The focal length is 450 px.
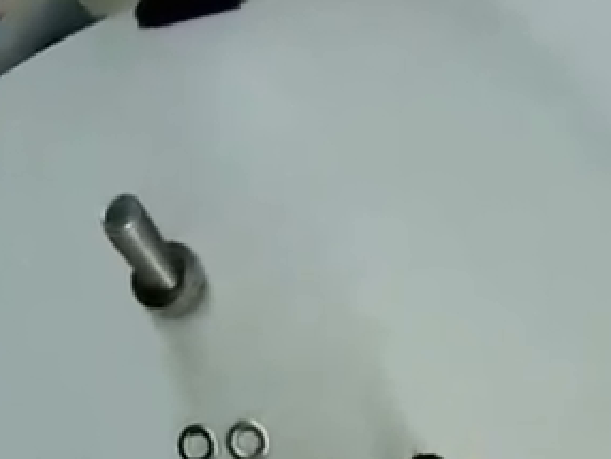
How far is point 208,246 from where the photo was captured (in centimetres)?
23.7

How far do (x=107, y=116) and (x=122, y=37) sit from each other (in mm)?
131

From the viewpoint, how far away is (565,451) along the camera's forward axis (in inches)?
5.99

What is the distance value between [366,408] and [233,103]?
0.715 ft

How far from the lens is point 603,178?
9.14 inches

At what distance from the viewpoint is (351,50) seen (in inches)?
12.79

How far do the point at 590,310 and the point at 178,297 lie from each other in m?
0.199

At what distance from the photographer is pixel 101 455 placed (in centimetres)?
18.1

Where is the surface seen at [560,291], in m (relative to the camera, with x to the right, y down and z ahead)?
(0.125, 0.029, 0.195)

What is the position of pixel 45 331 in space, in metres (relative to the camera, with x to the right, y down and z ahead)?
(-0.152, 0.052, 0.223)

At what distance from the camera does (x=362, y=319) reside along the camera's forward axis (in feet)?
0.665

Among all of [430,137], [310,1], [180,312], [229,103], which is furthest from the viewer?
[310,1]

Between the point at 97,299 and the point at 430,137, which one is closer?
the point at 97,299

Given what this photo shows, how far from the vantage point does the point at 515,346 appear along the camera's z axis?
0.602ft

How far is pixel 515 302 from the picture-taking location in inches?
7.72

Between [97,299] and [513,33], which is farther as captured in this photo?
[513,33]

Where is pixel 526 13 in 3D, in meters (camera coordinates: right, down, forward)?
(0.191, -0.208, 0.349)

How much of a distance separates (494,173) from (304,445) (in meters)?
0.178

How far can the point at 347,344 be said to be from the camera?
19.7cm

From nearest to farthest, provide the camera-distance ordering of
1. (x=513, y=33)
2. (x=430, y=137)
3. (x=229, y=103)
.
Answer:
(x=430, y=137) → (x=229, y=103) → (x=513, y=33)

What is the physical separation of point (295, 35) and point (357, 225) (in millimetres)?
197

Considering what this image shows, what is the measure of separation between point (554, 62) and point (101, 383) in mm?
374

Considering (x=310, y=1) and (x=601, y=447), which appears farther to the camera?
(x=310, y=1)
